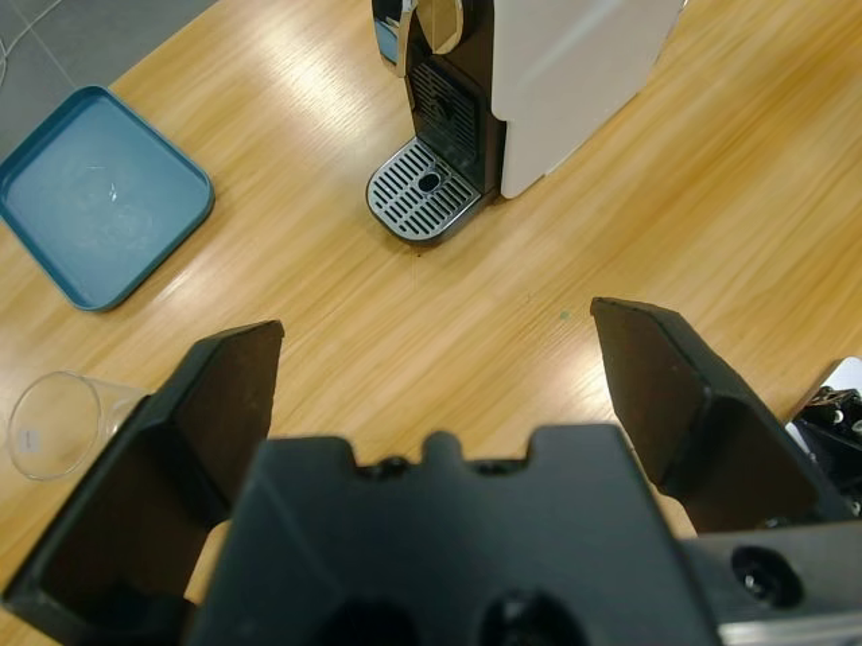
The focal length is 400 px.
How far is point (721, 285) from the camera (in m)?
0.32
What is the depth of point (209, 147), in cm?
39.7
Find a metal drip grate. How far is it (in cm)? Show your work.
Position in the image: (418, 194)
Opposite edges: (387, 226), (448, 165)
Span in the image = sqrt((448 - 387)^2 + (226 - 165)^2) = 86 px
Physical span: about 7.4 cm
Distance = focal length * physical span / span in the image = 400 * 7.4 / 86 = 34.4 cm
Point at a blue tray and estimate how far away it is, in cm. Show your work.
Position in the image: (100, 198)
Opposite edges: (35, 258), (158, 135)
Span in the image = sqrt((158 - 35)^2 + (258 - 135)^2) = 174 px
Physical span: about 17.1 cm
Distance = focal length * physical span / span in the image = 400 * 17.1 / 174 = 39.3 cm
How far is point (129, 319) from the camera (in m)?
0.36
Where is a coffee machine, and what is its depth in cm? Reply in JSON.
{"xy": [513, 81], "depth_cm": 22.7}
